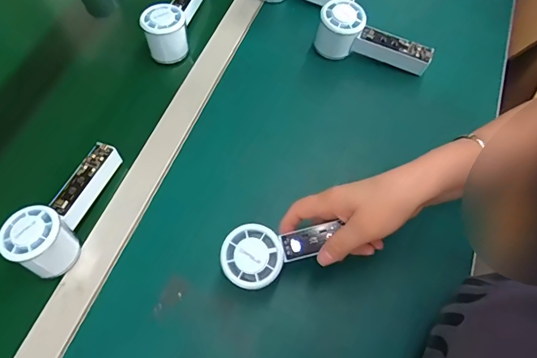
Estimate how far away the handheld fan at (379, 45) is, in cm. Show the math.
Edge pixels: (319, 24), (433, 50)
Physical span ≈ 15.6 cm
Span in the image = √((433 − 319)² + (50 − 24)²) = 117 px
Focal length ≈ 410 px
Distance from the camera = focal length × physical span ÷ span in the image = 410 × 15.6 ÷ 117 = 54.7 cm
